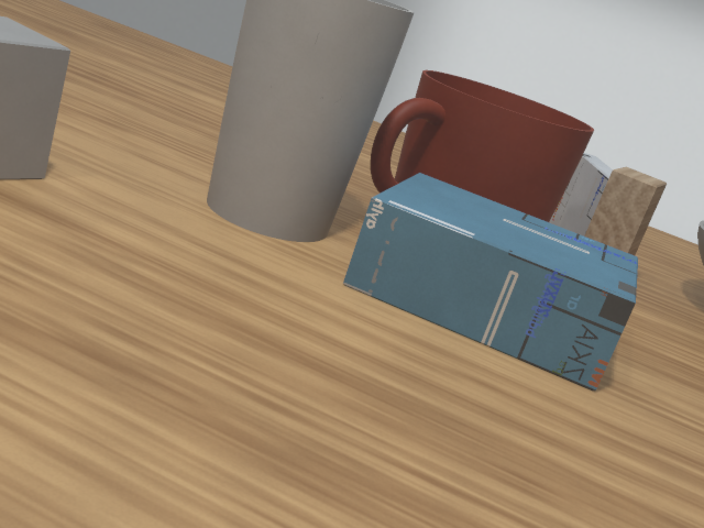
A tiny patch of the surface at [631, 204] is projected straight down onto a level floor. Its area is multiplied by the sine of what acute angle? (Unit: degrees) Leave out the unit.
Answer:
0
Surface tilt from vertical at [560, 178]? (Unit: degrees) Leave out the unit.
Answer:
5
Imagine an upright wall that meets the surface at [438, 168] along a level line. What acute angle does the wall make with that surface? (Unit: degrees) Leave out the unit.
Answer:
5
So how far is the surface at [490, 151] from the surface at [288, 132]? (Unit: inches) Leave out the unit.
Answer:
4.4
